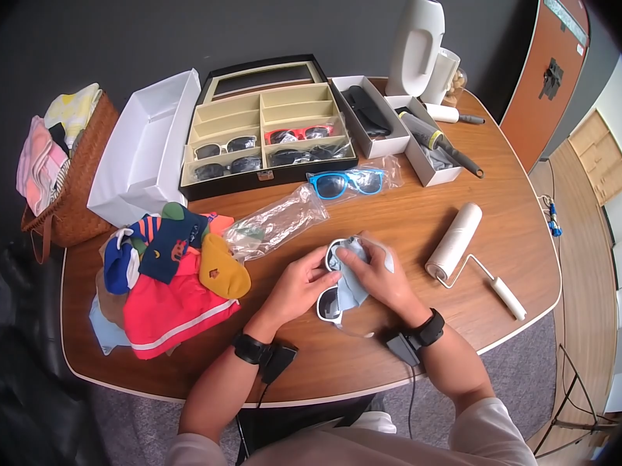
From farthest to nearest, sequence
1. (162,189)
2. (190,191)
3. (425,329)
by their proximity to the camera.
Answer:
(190,191) > (162,189) > (425,329)

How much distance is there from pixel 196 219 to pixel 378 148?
353mm

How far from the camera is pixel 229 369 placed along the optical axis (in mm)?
275

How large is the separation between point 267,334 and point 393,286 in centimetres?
18.4

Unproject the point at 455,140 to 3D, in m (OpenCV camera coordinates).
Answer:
(0.377, -0.241, 0.507)

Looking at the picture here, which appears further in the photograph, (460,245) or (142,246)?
(460,245)

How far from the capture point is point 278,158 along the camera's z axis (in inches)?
17.35

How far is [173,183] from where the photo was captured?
384 millimetres

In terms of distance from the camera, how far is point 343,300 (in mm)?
363

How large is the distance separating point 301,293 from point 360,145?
336 mm

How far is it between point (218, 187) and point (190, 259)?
0.164m

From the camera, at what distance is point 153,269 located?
29.9 centimetres

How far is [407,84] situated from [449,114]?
13.8 centimetres

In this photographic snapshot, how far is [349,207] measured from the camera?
1.409 ft

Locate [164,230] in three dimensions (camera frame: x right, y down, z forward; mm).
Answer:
(-231, -5, 327)

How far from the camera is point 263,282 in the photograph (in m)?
0.386

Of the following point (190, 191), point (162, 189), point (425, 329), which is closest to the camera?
point (425, 329)

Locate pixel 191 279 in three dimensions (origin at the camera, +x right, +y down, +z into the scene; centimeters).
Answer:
(-19.4, 7.5, 35.0)

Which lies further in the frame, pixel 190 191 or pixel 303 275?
pixel 190 191

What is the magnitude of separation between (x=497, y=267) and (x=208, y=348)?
587mm

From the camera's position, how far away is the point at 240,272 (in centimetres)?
37.5

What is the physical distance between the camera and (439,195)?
0.440 meters
